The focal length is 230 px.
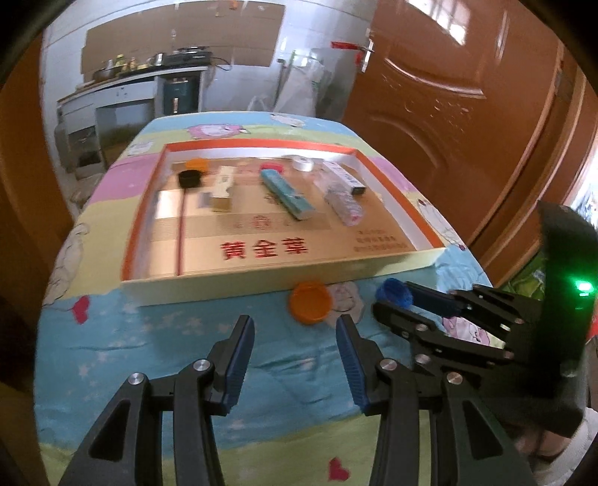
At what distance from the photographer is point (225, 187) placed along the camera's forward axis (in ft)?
0.693

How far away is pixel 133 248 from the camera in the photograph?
0.479 feet

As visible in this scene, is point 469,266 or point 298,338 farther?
point 469,266

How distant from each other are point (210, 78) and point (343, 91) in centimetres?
105.4

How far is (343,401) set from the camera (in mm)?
131

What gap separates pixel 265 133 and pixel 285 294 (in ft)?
1.166

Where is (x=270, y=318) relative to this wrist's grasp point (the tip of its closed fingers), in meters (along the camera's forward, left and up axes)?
(0.031, 0.019, -0.007)

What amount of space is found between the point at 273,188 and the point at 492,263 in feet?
2.006

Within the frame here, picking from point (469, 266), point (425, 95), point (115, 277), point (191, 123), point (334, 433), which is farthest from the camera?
point (425, 95)

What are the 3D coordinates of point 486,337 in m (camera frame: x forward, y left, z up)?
(0.187, -0.218, -0.088)

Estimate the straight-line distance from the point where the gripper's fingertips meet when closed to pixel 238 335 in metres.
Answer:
0.042

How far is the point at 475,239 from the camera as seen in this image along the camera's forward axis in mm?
516

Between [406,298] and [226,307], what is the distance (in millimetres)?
141

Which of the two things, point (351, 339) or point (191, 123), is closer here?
point (351, 339)

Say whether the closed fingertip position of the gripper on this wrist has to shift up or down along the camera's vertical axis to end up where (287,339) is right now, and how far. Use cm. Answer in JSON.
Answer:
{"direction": "down", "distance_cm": 2.0}

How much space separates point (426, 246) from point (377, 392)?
0.224 metres

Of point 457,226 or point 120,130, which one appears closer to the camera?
point 457,226

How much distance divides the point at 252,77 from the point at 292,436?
215.0 centimetres

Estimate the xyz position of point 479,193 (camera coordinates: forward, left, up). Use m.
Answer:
(0.447, -0.483, 0.179)

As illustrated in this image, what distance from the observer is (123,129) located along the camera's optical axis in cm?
121.2

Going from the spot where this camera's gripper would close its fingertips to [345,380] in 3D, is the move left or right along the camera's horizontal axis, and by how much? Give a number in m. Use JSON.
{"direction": "right", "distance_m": 0.034}

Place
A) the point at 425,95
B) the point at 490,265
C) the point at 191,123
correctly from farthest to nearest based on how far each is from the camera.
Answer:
the point at 425,95, the point at 490,265, the point at 191,123

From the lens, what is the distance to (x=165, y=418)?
99 millimetres

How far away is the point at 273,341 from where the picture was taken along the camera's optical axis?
0.151 metres

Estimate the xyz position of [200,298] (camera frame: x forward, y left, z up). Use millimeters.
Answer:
(155, 70, -27)

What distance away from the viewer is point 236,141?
28.2cm

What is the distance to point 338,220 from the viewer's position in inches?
9.79
